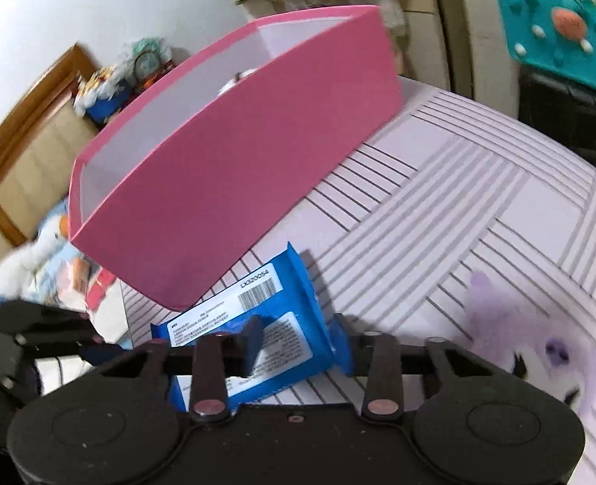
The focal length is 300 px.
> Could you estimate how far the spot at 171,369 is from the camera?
4in or so.
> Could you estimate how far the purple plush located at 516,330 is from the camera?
5in or so.
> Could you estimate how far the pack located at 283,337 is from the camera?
6in or so.
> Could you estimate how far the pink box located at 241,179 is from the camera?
7in or so.
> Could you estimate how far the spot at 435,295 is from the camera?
6in or so.
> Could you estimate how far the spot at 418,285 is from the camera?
6in or so.
